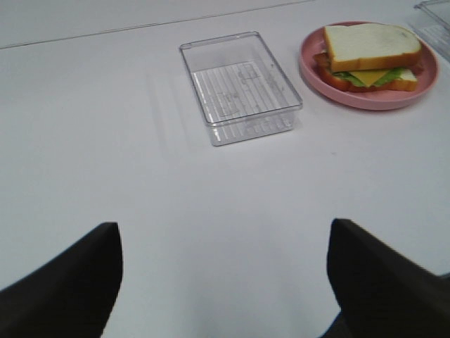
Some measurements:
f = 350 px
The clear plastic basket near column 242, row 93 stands 4.7cm high.
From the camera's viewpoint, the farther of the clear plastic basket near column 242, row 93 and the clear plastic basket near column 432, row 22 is the clear plastic basket near column 432, row 22.
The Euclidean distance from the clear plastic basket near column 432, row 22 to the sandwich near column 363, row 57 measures 27.8cm.
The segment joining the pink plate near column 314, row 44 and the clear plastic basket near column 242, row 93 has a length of 16.7cm.
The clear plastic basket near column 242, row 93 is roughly 13.5cm across.
